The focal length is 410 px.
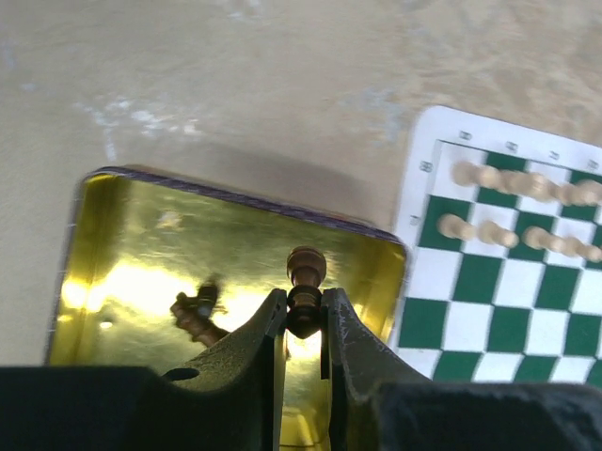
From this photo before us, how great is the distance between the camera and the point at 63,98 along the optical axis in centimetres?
22.9

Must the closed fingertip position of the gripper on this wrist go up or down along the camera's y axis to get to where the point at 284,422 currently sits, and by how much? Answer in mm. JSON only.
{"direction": "down", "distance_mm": 111}

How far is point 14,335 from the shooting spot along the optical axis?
247 millimetres

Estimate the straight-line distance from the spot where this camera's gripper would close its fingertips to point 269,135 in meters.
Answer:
0.131

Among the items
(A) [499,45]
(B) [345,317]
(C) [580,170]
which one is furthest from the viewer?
(C) [580,170]

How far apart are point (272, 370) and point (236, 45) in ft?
0.663

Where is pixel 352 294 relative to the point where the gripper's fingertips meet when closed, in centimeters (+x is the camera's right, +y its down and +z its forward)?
(3.1, 2.0, 12.2)

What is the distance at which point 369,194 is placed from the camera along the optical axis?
0.869 ft

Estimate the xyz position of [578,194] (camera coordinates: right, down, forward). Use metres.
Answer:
(0.209, -0.024, 0.288)

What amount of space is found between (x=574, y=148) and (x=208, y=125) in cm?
25.9

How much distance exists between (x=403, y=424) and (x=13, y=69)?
0.267 metres

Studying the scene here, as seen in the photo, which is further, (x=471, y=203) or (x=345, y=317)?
(x=471, y=203)

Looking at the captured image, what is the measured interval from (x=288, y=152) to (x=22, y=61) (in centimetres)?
14.7

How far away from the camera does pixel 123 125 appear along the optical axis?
0.773 ft

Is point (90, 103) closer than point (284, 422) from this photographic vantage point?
Yes

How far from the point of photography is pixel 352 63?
248 mm

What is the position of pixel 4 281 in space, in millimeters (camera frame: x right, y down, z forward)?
(-168, 32, 241)

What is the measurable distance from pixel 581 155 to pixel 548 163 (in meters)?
0.029

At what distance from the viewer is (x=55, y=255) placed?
0.242 meters

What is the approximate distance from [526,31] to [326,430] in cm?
30.9

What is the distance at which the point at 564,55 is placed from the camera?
0.884ft

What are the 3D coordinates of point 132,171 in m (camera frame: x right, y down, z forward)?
(-0.078, -0.025, 0.195)

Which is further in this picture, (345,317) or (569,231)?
(569,231)

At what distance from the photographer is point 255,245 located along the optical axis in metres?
0.255

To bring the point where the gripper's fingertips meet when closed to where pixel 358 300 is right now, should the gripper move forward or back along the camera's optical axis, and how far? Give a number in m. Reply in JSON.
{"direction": "forward", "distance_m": 0.124}

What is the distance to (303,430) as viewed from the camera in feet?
0.931

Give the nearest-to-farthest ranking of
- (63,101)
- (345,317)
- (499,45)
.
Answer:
(345,317) < (63,101) < (499,45)
